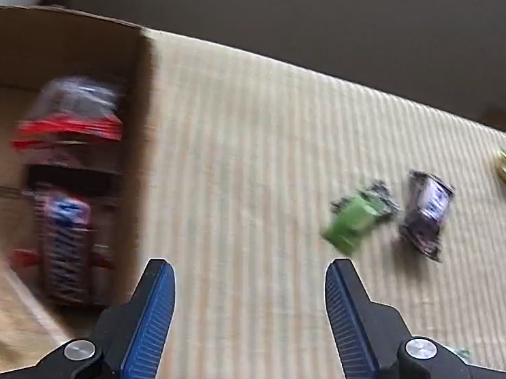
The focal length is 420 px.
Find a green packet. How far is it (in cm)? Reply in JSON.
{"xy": [353, 221], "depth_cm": 26.7}
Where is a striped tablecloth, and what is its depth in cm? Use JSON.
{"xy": [272, 145], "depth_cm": 29.4}
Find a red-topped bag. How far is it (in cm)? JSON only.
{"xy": [73, 118], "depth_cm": 19.6}
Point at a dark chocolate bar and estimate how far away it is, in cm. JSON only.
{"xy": [425, 210], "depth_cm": 27.7}
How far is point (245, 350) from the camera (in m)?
0.21
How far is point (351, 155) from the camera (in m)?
0.31
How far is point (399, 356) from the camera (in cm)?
7.1
